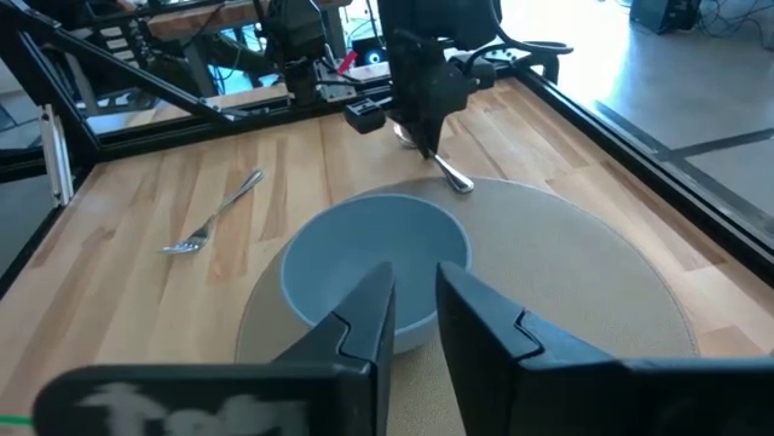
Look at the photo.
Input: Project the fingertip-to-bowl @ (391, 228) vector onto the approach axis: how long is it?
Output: ~23.9 cm
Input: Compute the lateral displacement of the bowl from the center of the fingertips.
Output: left 0.6 cm
